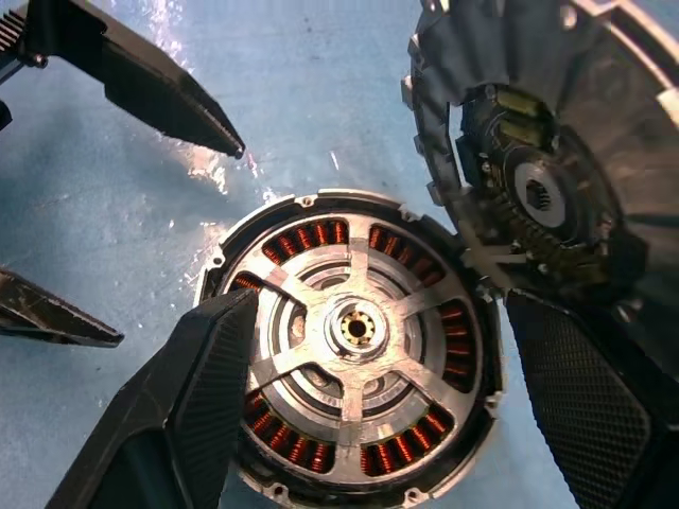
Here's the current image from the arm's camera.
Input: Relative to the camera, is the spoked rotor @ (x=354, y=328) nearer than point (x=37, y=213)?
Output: Yep
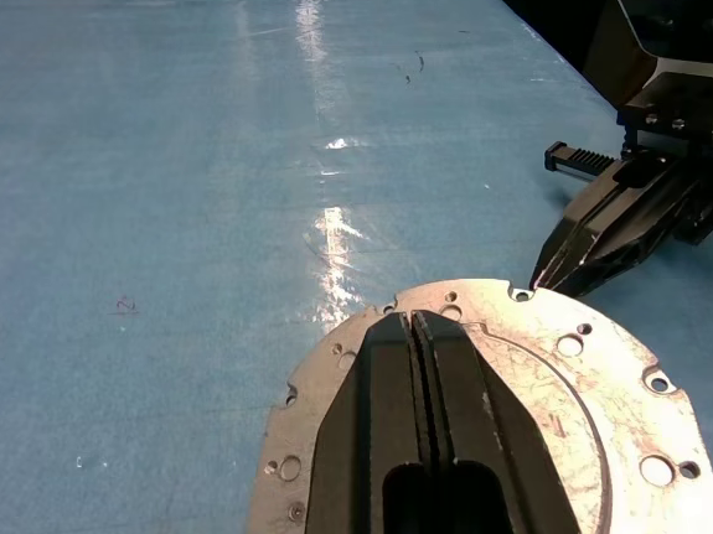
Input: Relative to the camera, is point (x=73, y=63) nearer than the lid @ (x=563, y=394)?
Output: Nope
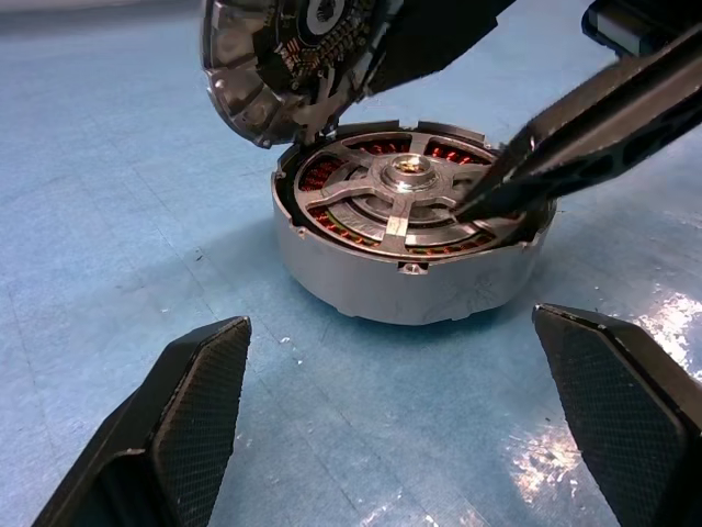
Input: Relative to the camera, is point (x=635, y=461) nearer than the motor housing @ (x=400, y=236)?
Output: Yep
